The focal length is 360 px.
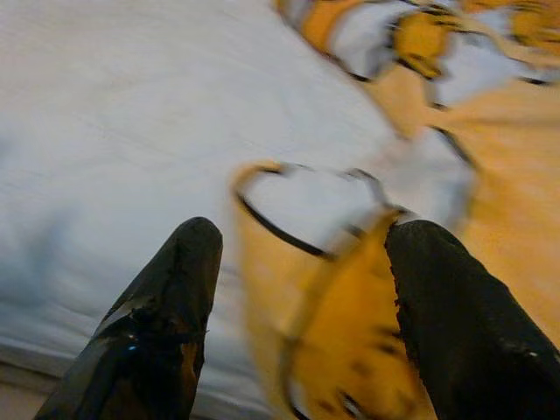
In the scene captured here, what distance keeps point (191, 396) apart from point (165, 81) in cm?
34.5

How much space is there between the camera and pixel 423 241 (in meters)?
0.088

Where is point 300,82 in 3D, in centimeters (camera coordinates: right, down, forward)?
(2.2, -13.5, 38.1)

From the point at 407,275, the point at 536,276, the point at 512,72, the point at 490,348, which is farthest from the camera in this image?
the point at 512,72

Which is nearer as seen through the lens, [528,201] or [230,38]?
[528,201]

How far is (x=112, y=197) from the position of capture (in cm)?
27.6

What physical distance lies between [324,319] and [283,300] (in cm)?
3.0

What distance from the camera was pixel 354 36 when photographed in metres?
0.402

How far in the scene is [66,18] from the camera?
0.403m

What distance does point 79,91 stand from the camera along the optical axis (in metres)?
0.334

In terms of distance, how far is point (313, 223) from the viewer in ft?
0.809

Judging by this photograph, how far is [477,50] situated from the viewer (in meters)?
0.360

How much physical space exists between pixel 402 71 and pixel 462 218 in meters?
0.196

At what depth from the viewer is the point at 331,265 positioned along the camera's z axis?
0.231m

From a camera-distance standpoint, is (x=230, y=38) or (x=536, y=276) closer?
(x=536, y=276)

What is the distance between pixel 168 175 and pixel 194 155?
0.029m

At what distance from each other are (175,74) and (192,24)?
10.6cm

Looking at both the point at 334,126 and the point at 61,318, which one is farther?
the point at 334,126

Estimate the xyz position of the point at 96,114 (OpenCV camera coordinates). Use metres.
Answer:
(-0.165, -0.085, 0.319)

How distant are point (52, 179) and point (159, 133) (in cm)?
9.2

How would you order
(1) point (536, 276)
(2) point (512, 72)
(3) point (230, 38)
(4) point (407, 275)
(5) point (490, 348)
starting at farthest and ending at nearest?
(3) point (230, 38)
(2) point (512, 72)
(1) point (536, 276)
(4) point (407, 275)
(5) point (490, 348)

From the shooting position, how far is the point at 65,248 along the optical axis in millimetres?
264

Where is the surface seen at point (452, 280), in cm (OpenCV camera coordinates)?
(3.5, 1.5, 7.2)
